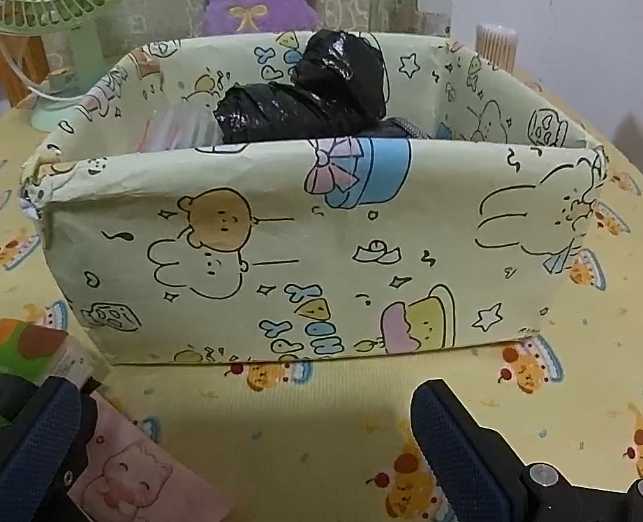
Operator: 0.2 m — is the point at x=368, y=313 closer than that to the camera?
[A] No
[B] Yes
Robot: B
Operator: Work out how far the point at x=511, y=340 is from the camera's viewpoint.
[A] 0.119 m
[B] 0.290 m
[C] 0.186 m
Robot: C
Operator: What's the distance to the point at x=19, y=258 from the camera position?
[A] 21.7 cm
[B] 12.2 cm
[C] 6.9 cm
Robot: A
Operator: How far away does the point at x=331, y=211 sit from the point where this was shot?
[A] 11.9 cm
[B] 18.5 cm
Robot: A
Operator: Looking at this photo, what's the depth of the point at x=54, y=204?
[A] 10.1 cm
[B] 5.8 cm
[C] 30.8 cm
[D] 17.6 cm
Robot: A
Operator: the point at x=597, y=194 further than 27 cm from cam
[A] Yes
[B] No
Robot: B
